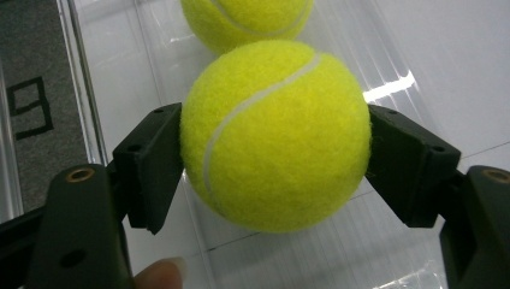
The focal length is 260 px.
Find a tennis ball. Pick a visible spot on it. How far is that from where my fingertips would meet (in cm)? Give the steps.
Where the fingertips would meet: pixel (266, 133), depth ≈ 10.8 cm
Tennis ball: pixel (274, 121), depth ≈ 7.6 cm
Ahead = object depth - fingertip depth = 7.6 - 10.8 = -3.2 cm
Right of the fingertips ≈ 0.1 cm
Down from the fingertips ≈ -0.2 cm
Distance = √(ahead² + right² + down²) = √((-3.2)² + 0.1² + (-0.2)²) = 3.2 cm
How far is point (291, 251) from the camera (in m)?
0.14
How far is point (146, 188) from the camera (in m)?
0.08
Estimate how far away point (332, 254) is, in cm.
13.4
